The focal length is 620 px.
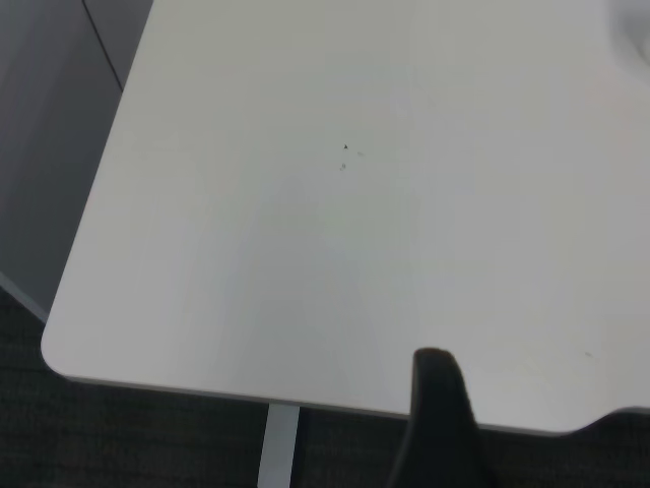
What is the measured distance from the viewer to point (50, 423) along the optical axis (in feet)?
4.321

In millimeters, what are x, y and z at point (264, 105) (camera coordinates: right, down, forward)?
(-63, -137, 583)

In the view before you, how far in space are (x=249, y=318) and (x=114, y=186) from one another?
0.175 m

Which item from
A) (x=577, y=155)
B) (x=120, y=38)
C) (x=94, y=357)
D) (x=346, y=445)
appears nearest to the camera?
(x=94, y=357)

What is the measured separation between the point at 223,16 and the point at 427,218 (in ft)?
0.992

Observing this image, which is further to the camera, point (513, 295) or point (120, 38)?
point (120, 38)

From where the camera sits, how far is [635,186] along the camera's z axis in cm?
54.0

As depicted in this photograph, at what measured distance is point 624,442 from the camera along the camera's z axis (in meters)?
1.266

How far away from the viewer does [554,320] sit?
48.5cm

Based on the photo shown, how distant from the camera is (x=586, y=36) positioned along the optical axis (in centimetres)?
61.9

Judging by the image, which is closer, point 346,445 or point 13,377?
point 346,445

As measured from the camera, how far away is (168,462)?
4.200 feet

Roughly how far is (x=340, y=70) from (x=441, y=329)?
27.5 centimetres

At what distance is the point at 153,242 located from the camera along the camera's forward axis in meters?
0.519

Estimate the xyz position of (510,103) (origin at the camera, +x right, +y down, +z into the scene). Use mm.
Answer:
(166, -138, 582)

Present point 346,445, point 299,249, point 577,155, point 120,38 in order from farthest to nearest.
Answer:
point 346,445 > point 120,38 > point 577,155 > point 299,249

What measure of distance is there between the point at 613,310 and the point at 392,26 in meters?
0.343

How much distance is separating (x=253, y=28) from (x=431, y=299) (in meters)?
0.332

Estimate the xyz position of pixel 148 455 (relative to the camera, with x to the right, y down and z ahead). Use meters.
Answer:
(-0.375, 0.419, 1.285)

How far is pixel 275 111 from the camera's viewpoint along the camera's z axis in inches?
22.81

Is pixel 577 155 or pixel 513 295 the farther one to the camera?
pixel 577 155

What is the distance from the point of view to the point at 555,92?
0.588 meters

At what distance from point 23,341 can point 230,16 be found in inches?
41.61
